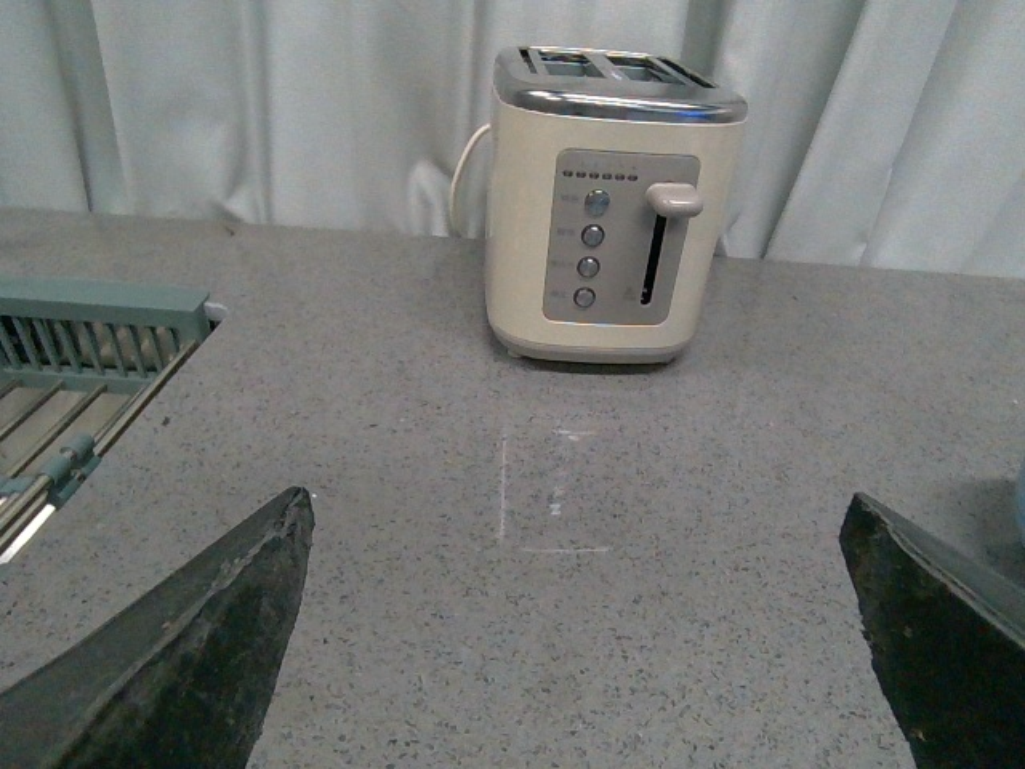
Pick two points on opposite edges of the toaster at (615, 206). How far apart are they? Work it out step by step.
True span ≈ 14.8 cm
Endpoints: (488, 200), (722, 212)
Span in the image = sqrt((722 - 488)^2 + (212 - 200)^2) = 234 px
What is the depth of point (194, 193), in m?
0.67
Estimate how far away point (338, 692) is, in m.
0.25
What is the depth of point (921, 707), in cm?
8.0
